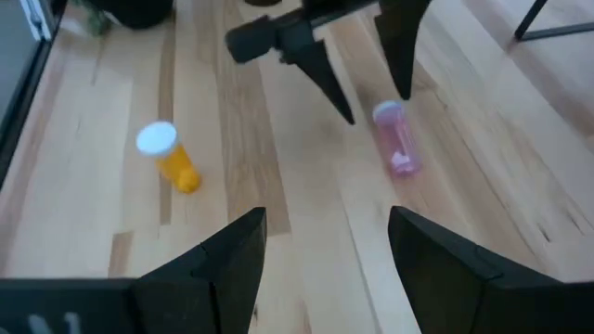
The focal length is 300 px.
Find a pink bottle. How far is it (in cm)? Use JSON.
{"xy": [399, 151], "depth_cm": 25.5}
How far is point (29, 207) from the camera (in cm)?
24.1
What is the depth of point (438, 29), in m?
0.35
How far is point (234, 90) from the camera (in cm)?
30.4
